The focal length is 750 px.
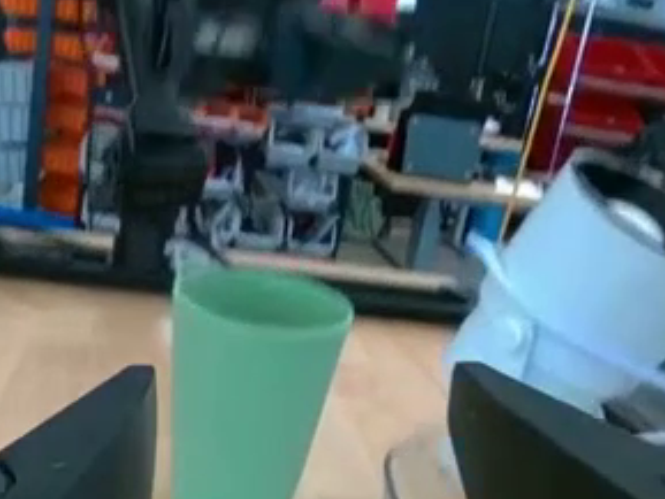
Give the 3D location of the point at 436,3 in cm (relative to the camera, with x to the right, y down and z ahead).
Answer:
(60.2, -147.9, 467.2)

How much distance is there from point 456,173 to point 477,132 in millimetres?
134

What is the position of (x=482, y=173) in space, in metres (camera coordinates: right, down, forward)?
(0.461, -0.239, 2.468)

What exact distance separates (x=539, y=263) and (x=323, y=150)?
1802mm

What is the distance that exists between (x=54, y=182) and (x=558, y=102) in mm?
2793

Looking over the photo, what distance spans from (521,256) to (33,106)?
7.274 ft

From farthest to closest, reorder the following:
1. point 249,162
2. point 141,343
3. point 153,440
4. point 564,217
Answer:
1. point 249,162
2. point 141,343
3. point 564,217
4. point 153,440

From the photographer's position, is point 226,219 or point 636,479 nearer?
point 636,479

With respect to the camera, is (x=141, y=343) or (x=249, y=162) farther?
(x=249, y=162)

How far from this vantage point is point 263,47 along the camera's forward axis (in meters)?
0.464

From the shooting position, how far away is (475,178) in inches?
93.97

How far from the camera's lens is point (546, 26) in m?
4.779

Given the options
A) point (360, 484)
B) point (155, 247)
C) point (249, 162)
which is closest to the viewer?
point (360, 484)

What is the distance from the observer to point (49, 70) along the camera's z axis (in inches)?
91.28

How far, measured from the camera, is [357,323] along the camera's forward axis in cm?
72.9

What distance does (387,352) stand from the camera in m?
0.663

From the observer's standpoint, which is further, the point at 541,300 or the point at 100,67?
the point at 100,67

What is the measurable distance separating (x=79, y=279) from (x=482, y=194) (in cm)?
173.0

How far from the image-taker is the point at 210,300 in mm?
378

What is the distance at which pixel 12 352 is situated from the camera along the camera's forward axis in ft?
1.680

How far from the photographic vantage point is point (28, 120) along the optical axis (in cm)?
233.6

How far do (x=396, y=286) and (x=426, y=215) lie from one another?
1830mm

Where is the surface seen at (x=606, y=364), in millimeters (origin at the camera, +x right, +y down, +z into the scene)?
(142, 61, 417)
